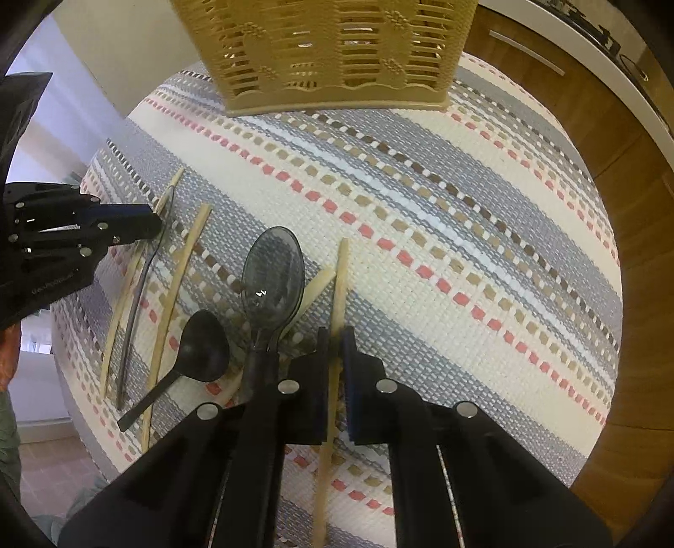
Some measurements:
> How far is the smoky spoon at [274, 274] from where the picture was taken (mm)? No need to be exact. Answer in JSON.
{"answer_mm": 123}
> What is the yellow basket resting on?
The yellow basket is resting on a striped woven cloth.
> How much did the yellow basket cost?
Can't tell from the photo.
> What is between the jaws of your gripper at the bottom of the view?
A thin, light wooden stick that looks like a chopstick is between the jaws.
